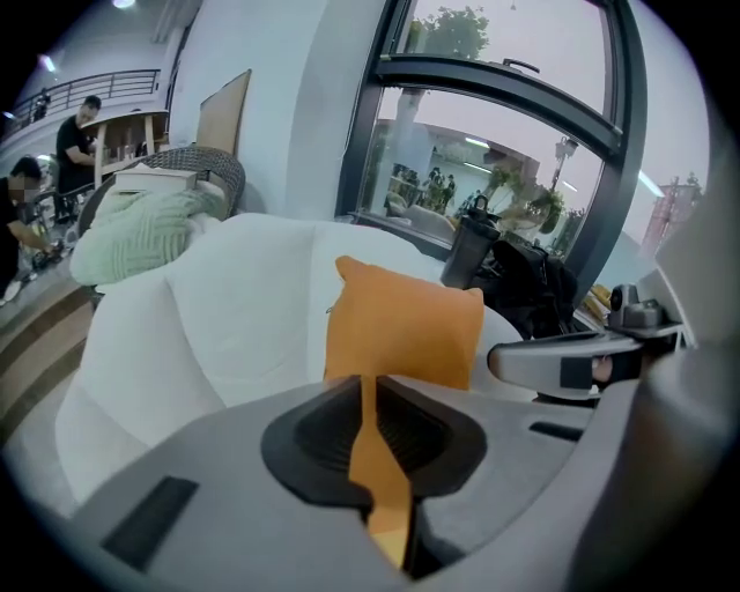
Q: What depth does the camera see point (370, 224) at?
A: 66.6cm.
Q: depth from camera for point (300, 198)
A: 48.7cm.
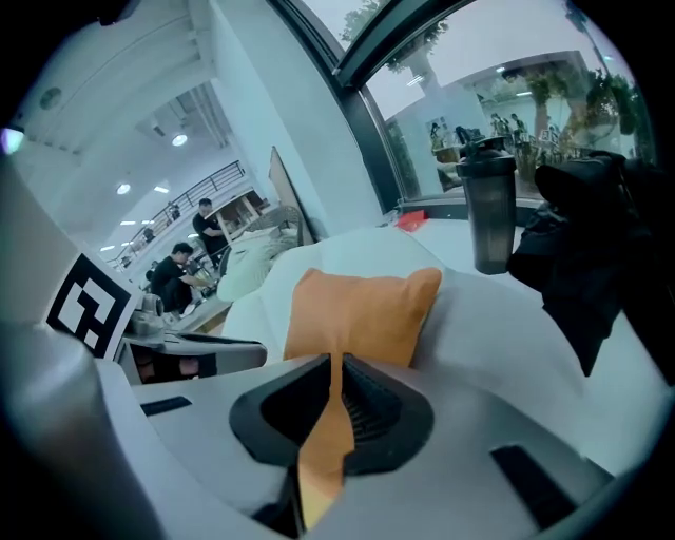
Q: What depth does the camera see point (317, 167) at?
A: 52.2cm.
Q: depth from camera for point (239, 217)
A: 171.5cm.
